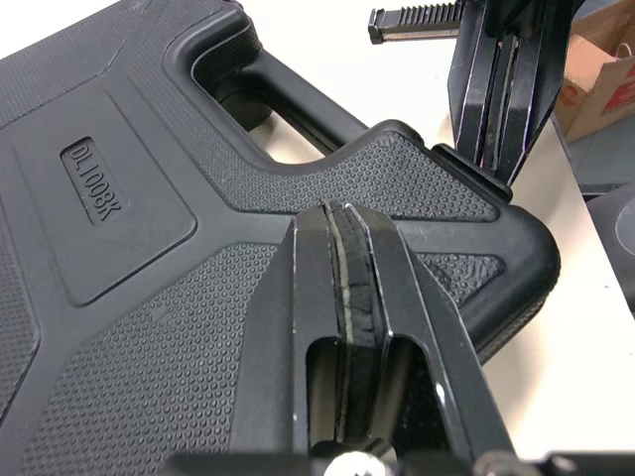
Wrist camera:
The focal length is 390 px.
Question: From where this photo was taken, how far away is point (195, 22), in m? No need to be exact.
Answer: Approx. 0.19 m

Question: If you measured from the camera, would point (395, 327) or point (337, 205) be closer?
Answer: Point (395, 327)

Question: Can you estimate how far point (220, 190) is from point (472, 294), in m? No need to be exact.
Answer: Approx. 0.08 m

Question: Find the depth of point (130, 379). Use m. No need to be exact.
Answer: Approx. 0.10 m

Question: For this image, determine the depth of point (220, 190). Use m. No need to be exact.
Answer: Approx. 0.13 m

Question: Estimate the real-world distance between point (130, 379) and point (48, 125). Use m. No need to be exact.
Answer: Approx. 0.13 m

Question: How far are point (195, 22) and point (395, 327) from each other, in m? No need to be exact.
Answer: Approx. 0.19 m

